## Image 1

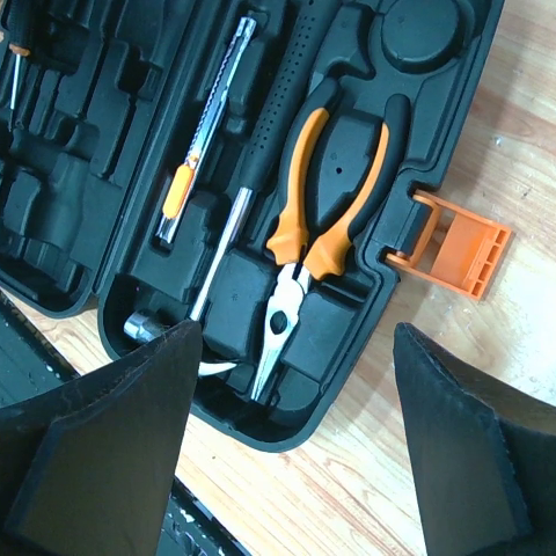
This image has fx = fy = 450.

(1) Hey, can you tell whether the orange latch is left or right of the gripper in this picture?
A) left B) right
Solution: B
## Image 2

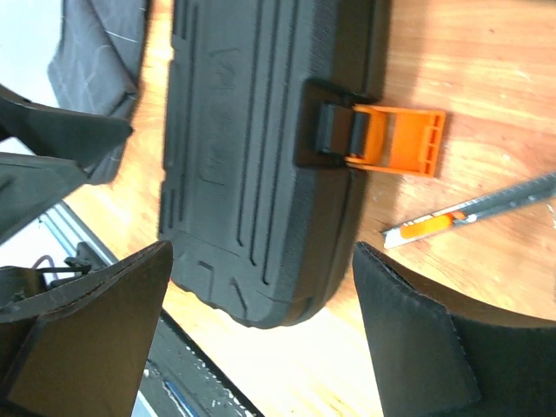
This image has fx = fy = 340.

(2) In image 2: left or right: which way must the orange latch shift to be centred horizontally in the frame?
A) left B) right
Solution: A
